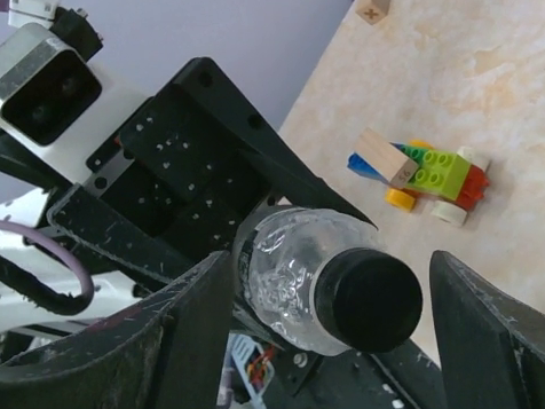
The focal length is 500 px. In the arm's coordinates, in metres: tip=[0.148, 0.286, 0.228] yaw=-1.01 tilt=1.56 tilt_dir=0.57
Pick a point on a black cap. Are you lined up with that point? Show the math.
Black cap: pixel (370, 300)
Spot straight below the gripper: (332, 259)
Offset right in the image ≈ 0.006 m
Offset up in the image ≈ -0.013 m
Image right, in the arm's axes = (cos(yaw), sin(yaw)) = (cos(-1.01), sin(-1.01)) = (0.532, -0.847)
Image up, in the arm's axes = (-sin(yaw), cos(yaw)) = (0.847, 0.532)
Move = offset right × image right + offset up × image up = 0.006 × (0.532, -0.847) + (-0.013) × (0.847, 0.532) = (-0.008, -0.012) m
Goal = tip + move = (0.148, 0.286) + (-0.008, -0.012) = (0.140, 0.274) m
Distance to move = √((-0.008)² + (-0.012)²) = 0.014 m
Lined up (within 0.02 m)? 0.014 < 0.02, so yes
